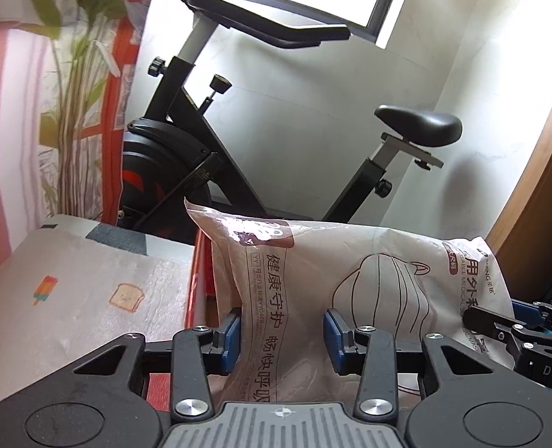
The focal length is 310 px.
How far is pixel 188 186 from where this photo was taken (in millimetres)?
795

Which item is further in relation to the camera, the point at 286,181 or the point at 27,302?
the point at 286,181

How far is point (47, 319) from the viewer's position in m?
0.279

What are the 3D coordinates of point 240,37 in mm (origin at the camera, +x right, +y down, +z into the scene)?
(-118, -610, 885)

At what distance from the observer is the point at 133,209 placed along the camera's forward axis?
84.4 cm

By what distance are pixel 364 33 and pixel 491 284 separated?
109.0 cm

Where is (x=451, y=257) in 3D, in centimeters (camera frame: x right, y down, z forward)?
(11.8, 2.2, 18.6)

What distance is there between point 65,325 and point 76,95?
351mm

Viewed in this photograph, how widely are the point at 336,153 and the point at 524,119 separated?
2.143 ft

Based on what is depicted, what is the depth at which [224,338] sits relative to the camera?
0.096 meters

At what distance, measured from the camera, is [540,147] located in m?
0.482

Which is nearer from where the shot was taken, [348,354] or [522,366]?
[348,354]

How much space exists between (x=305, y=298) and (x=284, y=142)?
3.190ft

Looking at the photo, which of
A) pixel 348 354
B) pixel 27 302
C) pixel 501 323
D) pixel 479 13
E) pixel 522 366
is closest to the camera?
pixel 348 354

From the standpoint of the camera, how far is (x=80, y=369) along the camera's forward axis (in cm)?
6.5

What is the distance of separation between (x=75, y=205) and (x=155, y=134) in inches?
12.52

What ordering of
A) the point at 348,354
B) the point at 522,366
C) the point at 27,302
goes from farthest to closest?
the point at 27,302 → the point at 522,366 → the point at 348,354

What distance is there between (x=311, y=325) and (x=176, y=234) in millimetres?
809

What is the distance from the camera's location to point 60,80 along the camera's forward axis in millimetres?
339

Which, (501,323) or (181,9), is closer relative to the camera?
(501,323)

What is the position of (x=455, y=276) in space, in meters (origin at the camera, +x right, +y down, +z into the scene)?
(0.122, 0.034, 0.184)

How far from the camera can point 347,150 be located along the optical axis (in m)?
1.071

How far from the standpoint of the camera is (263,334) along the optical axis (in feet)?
0.434
